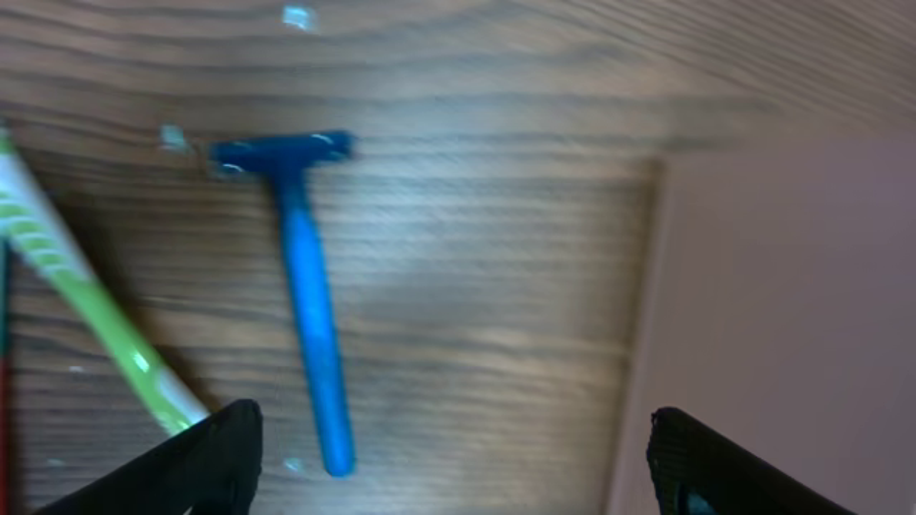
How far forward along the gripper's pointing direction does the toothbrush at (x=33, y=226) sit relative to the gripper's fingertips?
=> For the fingertips to be even with the toothbrush at (x=33, y=226), the arm must advance 4.6 cm.
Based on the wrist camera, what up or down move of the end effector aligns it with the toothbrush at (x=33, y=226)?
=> In the gripper's frame, the toothbrush at (x=33, y=226) sits relative to its pointing line, up or down, at 2.5 cm up.
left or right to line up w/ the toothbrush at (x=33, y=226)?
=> To reach the toothbrush at (x=33, y=226), the hand has to go left.
